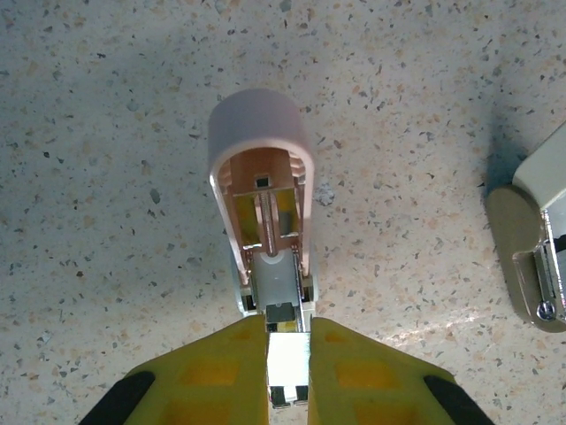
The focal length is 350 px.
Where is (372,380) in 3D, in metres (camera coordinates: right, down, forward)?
(0.019, 0.035, 0.071)

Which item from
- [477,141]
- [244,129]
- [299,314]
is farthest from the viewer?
[477,141]

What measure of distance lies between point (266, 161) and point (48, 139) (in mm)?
97

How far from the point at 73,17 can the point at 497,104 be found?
0.162 m

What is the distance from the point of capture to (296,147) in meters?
0.066

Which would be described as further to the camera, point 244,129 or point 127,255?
point 127,255

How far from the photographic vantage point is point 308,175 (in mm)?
73

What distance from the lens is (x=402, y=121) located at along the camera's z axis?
13.3 cm

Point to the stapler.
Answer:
[260, 150]

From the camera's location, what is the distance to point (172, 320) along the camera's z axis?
13.3 cm

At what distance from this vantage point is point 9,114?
0.123 metres

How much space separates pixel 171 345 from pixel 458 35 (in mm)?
164

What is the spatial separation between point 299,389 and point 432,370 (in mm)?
62

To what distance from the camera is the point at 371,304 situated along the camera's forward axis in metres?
0.138

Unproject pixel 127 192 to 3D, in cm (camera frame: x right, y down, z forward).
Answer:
(-5.8, -0.7, 12.8)

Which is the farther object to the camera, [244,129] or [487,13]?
[487,13]

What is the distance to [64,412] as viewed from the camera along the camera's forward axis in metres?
0.133

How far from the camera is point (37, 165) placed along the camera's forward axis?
0.409ft
